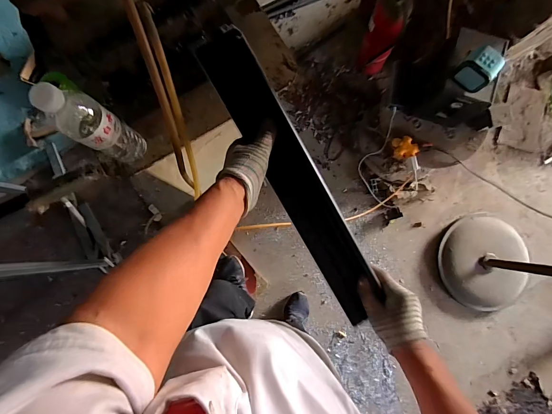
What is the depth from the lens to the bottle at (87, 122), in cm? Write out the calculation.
Opposite edges: (31, 87), (143, 157)
Real size across the view ≈ 19.5 cm
Apparent size = √((143 - 31)² + (157 - 87)²) = 132 px
Focal length ≈ 310 px
Distance from the camera = focal length · real size / apparent size = 310 · 19.5 / 132 = 45.8 cm
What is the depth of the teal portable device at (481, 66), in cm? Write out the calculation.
Opposite edges: (497, 50), (461, 88)
Real size across the view ≈ 13.7 cm
Apparent size = √((497 - 461)² + (88 - 50)²) = 52 px
Distance from the camera = focal length · real size / apparent size = 310 · 13.7 / 52 = 81.7 cm
